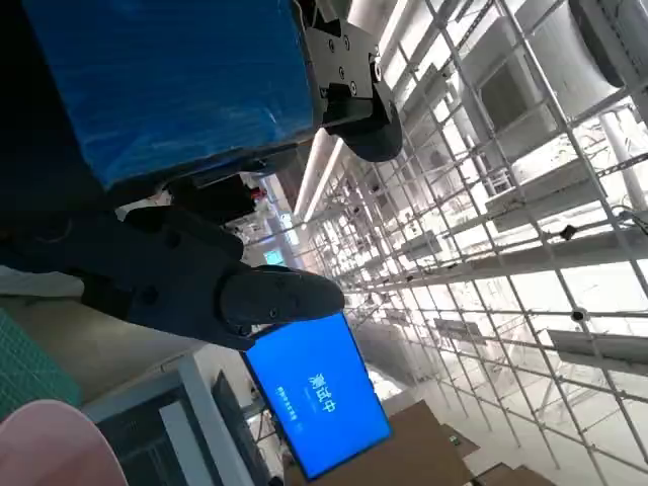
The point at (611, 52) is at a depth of 2.11 m.
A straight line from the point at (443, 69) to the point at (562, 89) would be 1.19 m long.
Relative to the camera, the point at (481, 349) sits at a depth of 4.82 m.
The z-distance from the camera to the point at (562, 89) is 2.51 m.
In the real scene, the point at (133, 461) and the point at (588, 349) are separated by 3.56 m, point to point.
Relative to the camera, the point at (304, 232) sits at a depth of 5.67 m.
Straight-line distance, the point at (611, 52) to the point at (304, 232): 4.08 m.
